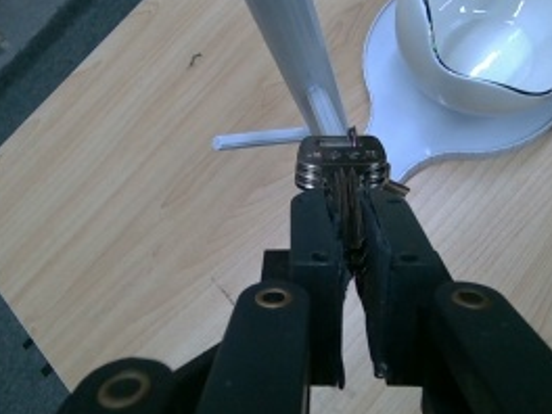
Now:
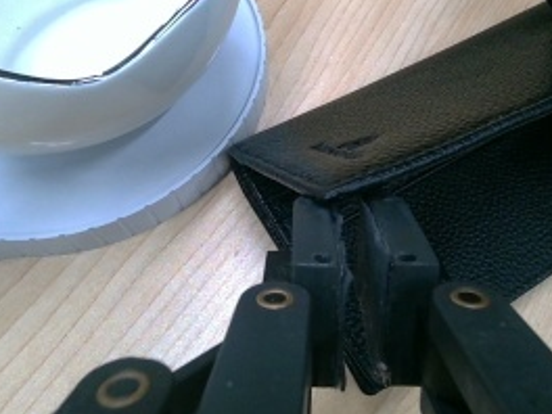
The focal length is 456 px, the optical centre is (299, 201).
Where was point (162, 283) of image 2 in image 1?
[525, 178]
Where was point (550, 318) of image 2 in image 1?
out of view
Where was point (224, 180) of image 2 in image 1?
out of view
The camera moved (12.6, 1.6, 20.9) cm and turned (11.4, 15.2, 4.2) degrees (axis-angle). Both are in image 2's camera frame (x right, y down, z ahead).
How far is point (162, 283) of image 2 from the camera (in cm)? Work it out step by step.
In image 1: (525, 178)
Lens distortion: small
Without the rotation = (525, 178) rotated by (-11.4, -15.2, -4.2) degrees = (391, 257)
Shift in x = 391 - 162 = 229 px
Pixels from centre = 391 - 299 = 92 px
Depth = (focal length · move right - pixels from centre · move ahead) / shift = (456 · 12.6 - 92 · 20.9) / 229 = (5745.6 - 1922.8) / 229 = 3822.8 / 229 = 16.7 cm
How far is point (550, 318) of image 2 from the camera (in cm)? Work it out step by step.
In image 1: out of view, so can't triangulate
Depth by eye ≈ 16.0 cm
